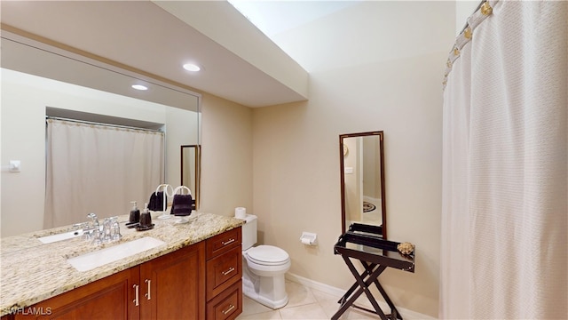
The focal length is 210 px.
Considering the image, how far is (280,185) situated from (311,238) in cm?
75

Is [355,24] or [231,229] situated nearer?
[231,229]

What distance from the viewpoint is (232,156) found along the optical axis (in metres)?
2.66

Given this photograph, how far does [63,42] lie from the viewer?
1.37 m

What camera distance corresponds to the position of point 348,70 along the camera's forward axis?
7.57 ft

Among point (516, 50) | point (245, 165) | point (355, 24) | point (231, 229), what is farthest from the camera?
point (245, 165)

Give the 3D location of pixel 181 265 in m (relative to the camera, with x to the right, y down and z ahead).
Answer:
(-0.71, 0.73, 1.48)

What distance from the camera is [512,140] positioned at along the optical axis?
1.99 feet

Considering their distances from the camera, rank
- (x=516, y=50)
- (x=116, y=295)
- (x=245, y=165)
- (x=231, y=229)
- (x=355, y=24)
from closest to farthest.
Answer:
(x=516, y=50)
(x=116, y=295)
(x=231, y=229)
(x=355, y=24)
(x=245, y=165)

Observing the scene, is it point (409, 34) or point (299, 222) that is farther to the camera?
point (299, 222)

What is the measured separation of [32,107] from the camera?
1349mm

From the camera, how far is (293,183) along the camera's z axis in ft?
8.73

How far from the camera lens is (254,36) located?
1639mm

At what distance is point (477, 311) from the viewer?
29.5 inches

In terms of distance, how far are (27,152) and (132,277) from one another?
3.37 feet

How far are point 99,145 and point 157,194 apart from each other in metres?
0.59

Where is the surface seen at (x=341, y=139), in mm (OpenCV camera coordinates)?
(617, -225, 2314)

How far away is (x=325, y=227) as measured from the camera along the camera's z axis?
2.46m

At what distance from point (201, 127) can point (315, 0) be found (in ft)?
5.81

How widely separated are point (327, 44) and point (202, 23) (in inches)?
64.4

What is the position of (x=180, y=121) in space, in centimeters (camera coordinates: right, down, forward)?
(-104, -39, 215)

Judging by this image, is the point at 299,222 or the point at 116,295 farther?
the point at 299,222

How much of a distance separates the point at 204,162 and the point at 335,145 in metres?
1.45
